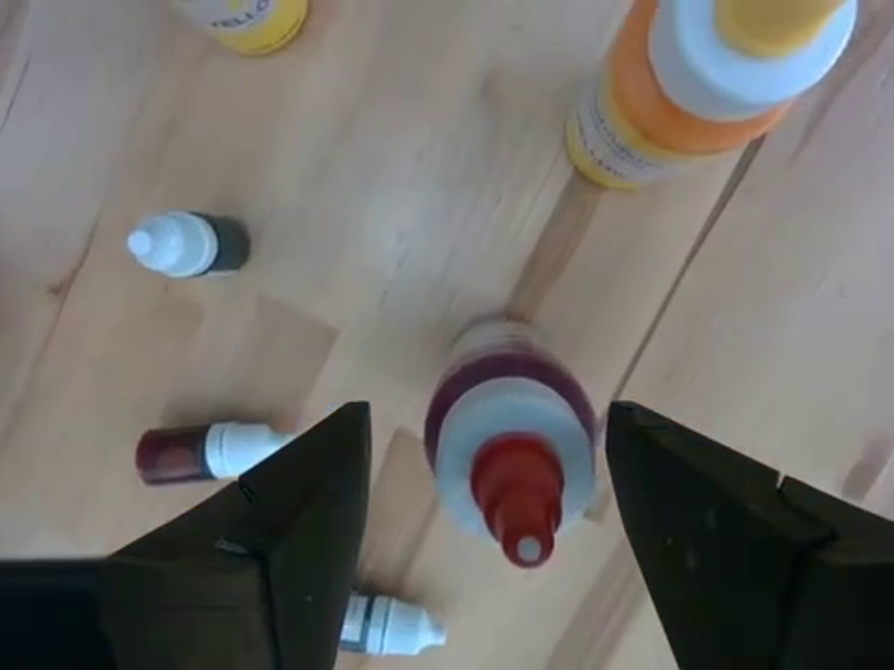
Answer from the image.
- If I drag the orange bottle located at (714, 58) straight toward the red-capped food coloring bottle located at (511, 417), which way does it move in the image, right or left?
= left
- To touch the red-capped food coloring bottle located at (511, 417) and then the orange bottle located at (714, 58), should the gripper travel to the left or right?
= right
